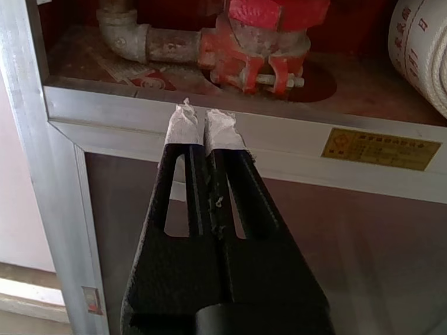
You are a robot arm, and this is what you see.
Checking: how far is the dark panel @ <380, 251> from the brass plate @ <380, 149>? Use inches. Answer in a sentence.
distance from the dark panel @ <380, 251> to the brass plate @ <380, 149> is roughly 5.9 inches
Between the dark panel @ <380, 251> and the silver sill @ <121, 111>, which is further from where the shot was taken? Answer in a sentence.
Of the two, the silver sill @ <121, 111> and the dark panel @ <380, 251>, the farther is the dark panel.
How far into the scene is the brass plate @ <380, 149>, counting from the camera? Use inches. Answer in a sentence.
Looking through the camera, the brass plate @ <380, 149> is about 13.0 inches away.
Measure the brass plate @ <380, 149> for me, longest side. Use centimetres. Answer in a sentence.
The longest visible dimension of the brass plate @ <380, 149> is 9.0 centimetres.
